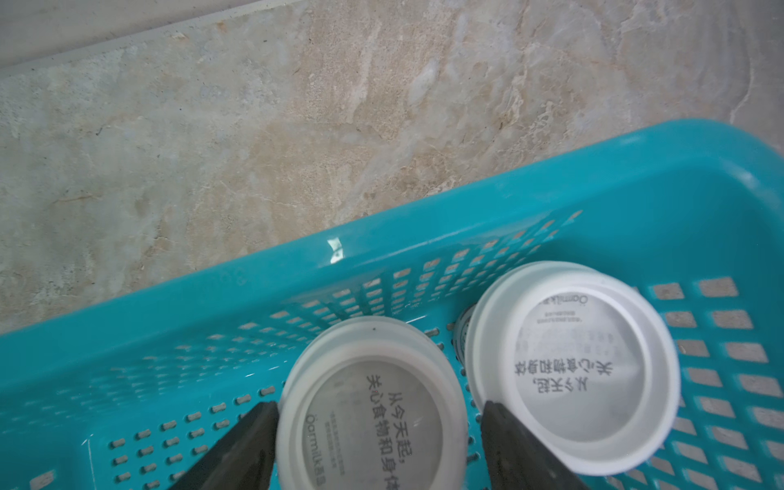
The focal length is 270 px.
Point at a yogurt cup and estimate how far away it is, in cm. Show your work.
Position in the image: (374, 424)
Opposite edges: (280, 403), (464, 403)
Size in the image = 464 - 280 = 184 px
True size ~ 5.6 cm
Distance = focal length * true size / size in the image = 270 * 5.6 / 184 = 8.2 cm
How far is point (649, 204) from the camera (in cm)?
9.5
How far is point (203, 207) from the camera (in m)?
0.178
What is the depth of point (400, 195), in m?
0.179
